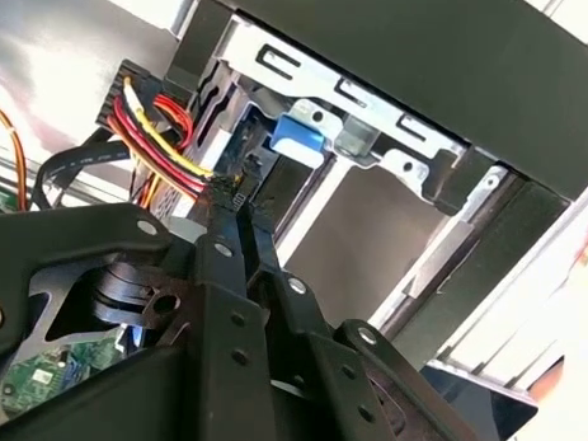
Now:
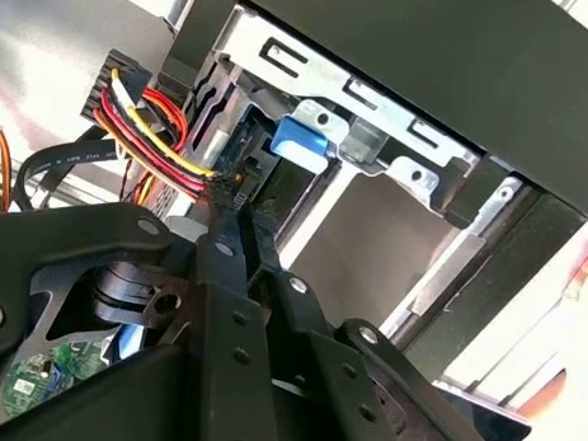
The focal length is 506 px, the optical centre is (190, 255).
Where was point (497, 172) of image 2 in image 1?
[482, 162]
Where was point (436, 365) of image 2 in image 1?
[431, 344]
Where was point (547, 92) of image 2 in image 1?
[526, 86]
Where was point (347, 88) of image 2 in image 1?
[338, 88]
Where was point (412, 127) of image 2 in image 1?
[400, 122]
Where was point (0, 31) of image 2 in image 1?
[12, 36]
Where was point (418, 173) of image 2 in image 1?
[409, 164]
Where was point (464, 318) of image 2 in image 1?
[456, 299]
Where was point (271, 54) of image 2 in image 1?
[266, 59]
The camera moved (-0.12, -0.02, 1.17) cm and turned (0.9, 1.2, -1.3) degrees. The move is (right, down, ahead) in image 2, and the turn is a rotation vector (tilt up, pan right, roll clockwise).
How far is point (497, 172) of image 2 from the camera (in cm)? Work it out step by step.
Same point in image 1: (482, 162)
Lens distortion: small
With the camera's turn undone = (482, 162) rotated by (-0.9, -1.2, 1.3) degrees = (469, 178)
Shift in x = 469 - 497 = -28 px
Pixels from centre = 469 - 190 = 279 px
Depth = (focal length * move right - pixels from centre * move ahead) / shift = (506 * (-0.12) - 279 * 1.17) / (-28) = (-60.72 - 326.43) / (-28) = -387.15 / (-28) = 13.8 cm
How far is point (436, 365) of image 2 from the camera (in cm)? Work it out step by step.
Same point in image 1: (431, 344)
Lens distortion: small
With the camera's turn undone = (431, 344) rotated by (-0.9, -1.2, 1.3) degrees = (417, 357)
Shift in x = 417 - 436 = -19 px
Pixels from centre = 417 - 190 = 227 px
Depth = (focal length * move right - pixels from centre * move ahead) / shift = (506 * (-0.12) - 227 * 1.17) / (-19) = (-60.72 - 265.59) / (-19) = -326.31 / (-19) = 17.2 cm
